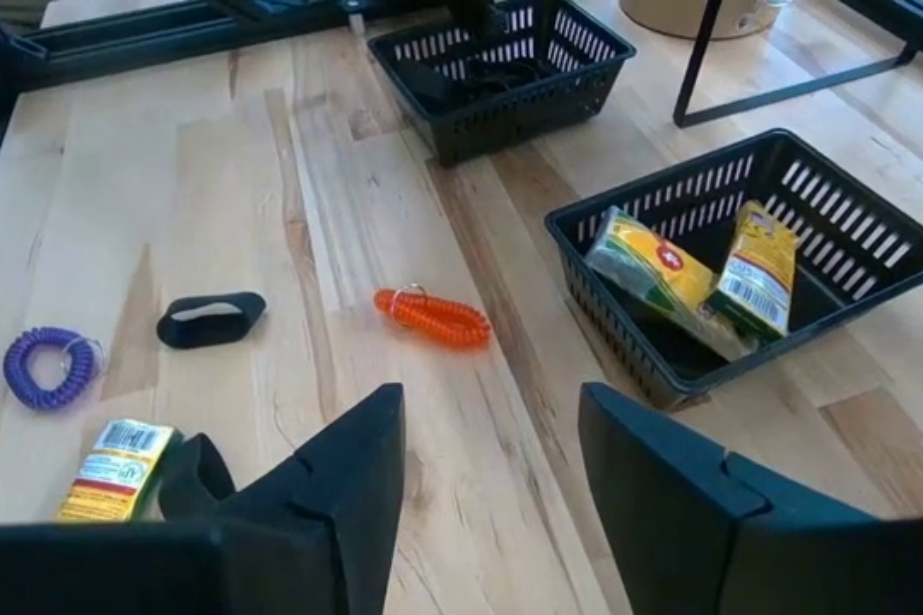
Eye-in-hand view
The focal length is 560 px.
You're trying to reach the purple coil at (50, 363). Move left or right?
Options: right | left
left
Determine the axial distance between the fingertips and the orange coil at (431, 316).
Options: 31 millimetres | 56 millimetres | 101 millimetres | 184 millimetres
184 millimetres
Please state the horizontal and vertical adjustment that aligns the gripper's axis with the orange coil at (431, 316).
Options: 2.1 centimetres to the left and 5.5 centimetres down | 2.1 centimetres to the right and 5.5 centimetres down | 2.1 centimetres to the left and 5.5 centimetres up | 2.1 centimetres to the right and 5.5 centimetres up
2.1 centimetres to the left and 5.5 centimetres down
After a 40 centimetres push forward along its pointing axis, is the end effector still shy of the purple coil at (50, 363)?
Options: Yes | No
No
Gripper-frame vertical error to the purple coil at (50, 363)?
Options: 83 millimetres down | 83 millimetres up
83 millimetres down
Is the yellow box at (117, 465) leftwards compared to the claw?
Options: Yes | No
Yes
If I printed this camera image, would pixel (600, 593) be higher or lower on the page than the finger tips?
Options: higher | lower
lower
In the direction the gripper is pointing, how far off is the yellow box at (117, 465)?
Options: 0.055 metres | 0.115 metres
0.115 metres
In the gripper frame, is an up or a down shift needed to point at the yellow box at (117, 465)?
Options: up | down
down
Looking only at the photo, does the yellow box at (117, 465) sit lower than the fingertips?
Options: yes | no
yes
